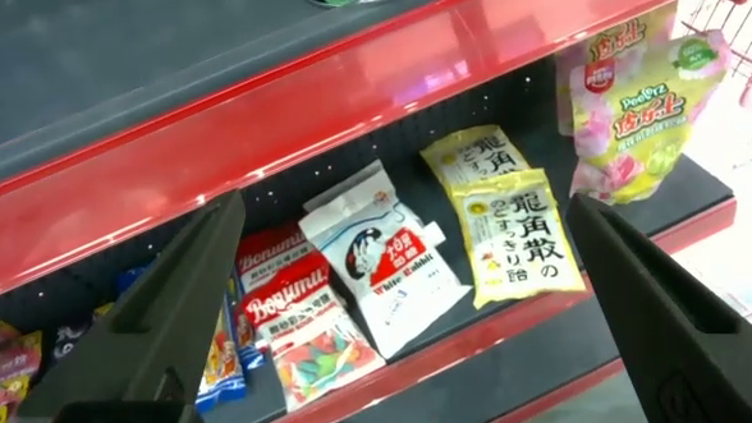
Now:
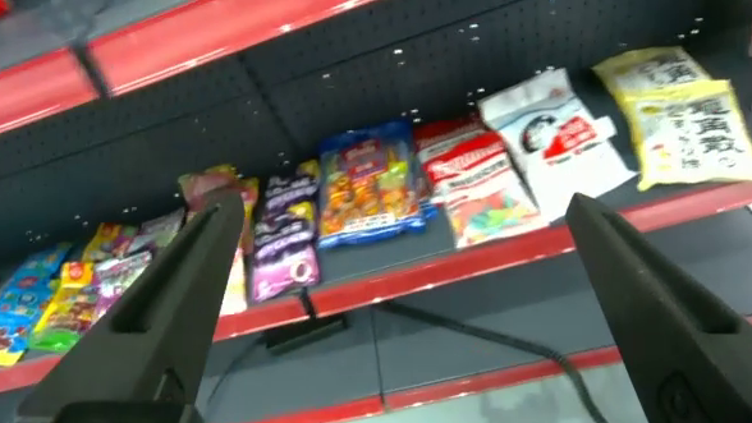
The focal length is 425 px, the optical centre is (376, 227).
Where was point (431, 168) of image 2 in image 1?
[250, 307]
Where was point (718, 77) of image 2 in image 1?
[533, 165]
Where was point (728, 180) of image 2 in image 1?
[553, 292]
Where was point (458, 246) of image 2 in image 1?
[288, 405]
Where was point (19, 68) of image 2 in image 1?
out of view
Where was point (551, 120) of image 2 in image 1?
[377, 235]
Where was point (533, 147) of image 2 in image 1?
[360, 271]
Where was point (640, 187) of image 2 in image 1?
[475, 304]
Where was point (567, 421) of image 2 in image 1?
out of view
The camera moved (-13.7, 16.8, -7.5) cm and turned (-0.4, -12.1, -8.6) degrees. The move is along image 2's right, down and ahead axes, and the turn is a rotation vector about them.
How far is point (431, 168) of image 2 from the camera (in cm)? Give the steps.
Match in image 1: (250, 307)
Lens distortion: small
With the camera's turn undone = (250, 307) rotated by (0.4, 12.1, 8.6) degrees = (333, 288)
Disparity in y = 288 − 168 = 120 px
Pixels from centre = 288 − 227 = 61 px
Depth = (focal length × move down − pixels from centre × move ahead) / disparity = (425 × 16.8 − 61 × (-7.5)) / 120 = (7140 − (-457.5)) / 120 = 7597.5 / 120 = 63.3 cm
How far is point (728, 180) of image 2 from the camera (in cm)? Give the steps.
Match in image 1: (553, 292)
Lens distortion: small
With the camera's turn undone = (553, 292) rotated by (0.4, 12.1, 8.6) degrees = (656, 333)
Disparity in y = 333 − 180 = 153 px
Pixels from centre = 333 − 227 = 106 px
Depth = (focal length × move down − pixels from centre × move ahead) / disparity = (425 × 16.8 − 106 × (-7.5)) / 153 = (7140 − (-795)) / 153 = 7935 / 153 = 51.9 cm
